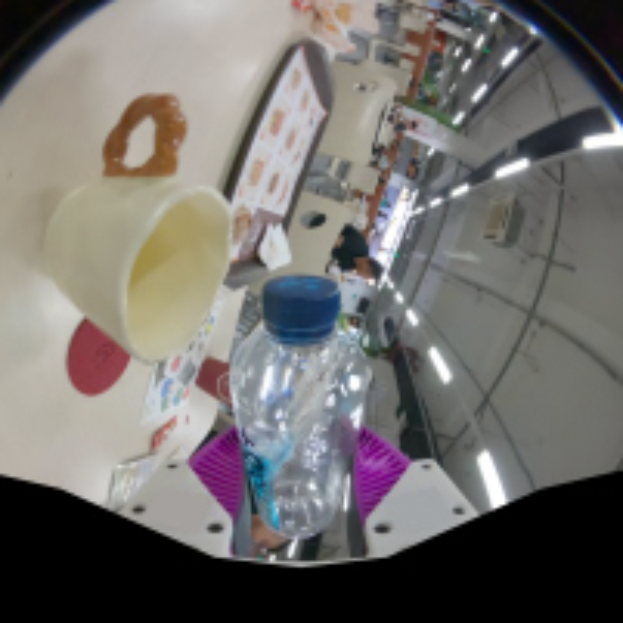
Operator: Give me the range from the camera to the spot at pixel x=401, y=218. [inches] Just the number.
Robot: 286.7
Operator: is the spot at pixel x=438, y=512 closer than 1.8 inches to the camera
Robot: no
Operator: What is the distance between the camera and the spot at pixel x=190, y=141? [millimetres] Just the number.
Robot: 196
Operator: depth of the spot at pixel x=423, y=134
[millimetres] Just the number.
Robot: 5176
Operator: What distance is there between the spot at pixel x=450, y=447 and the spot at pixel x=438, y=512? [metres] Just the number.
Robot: 4.777
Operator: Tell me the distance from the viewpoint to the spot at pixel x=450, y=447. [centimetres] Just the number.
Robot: 363.4
